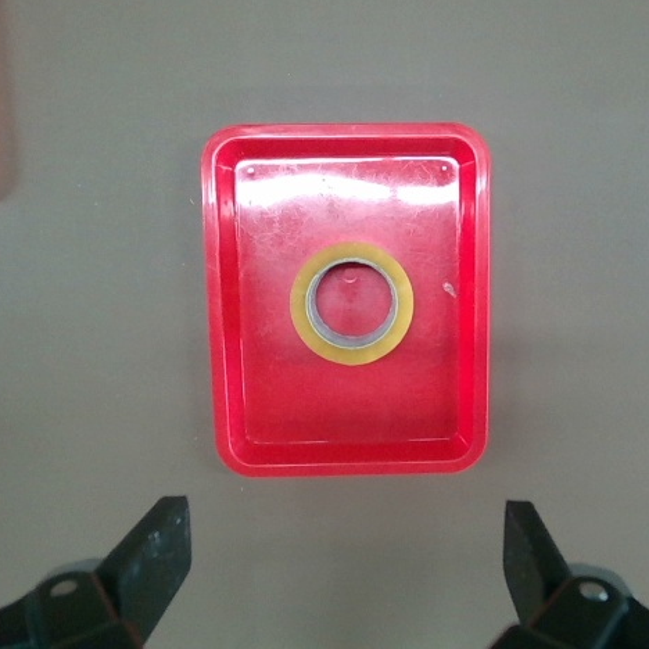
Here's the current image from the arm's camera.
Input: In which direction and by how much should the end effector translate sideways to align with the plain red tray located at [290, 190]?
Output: Estimate: 7.9 cm to the left.
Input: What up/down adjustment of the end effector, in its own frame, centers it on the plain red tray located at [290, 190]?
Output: You'd move 14.1 cm up.
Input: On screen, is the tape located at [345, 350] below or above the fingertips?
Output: In the 2D image, the tape located at [345, 350] is above the fingertips.
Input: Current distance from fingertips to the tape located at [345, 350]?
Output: It measures 32.6 cm.
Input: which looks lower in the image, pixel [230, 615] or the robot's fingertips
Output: Pixel [230, 615] is lower in the image.
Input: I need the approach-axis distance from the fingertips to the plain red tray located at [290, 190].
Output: About 37.3 cm.
